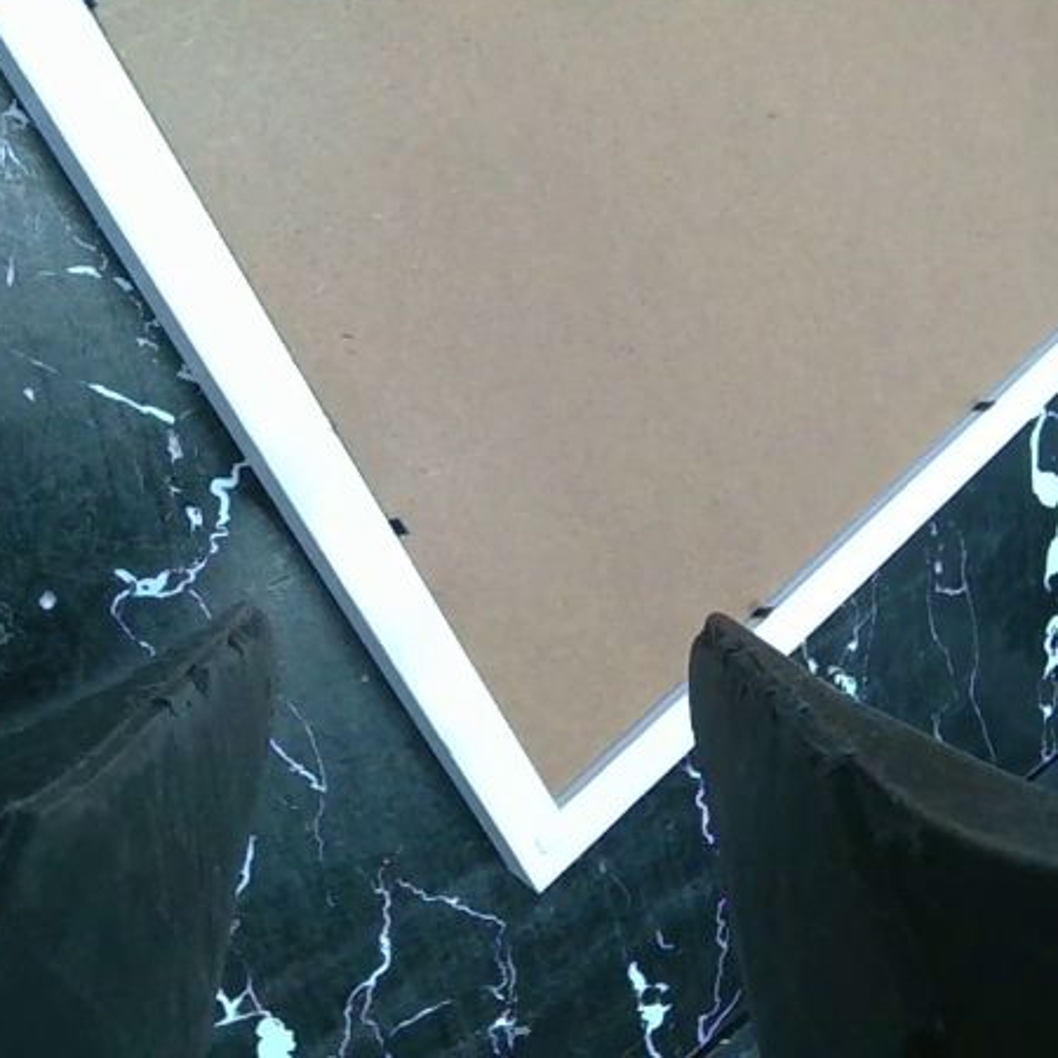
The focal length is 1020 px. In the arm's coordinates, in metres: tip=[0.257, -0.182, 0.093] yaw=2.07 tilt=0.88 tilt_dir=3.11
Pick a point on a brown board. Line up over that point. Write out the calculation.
Brown board: at (675, 198)
Spot straight below the gripper: (302, 546)
Gap right in the image ≈ 0.094 m
Gap up in the image ≈ 0.076 m
Image right, in the arm's axes = (cos(yaw), sin(yaw)) = (cos(2.07), sin(2.07)) = (-0.479, 0.878)
Image up, in the arm's axes = (-sin(yaw), cos(yaw)) = (-0.878, -0.479)
Move = gap right × image right + gap up × image up = 0.094 × (-0.479, 0.878) + 0.076 × (-0.878, -0.479) = (-0.112, 0.046) m
Goal = tip + move = (0.257, -0.182) + (-0.112, 0.046) = (0.145, -0.136) m
Length of the move = √((-0.112)² + 0.046²) = 0.121 m
Lined up to begin with (within 0.02 m)? 0.121 ≥ 0.02, so no
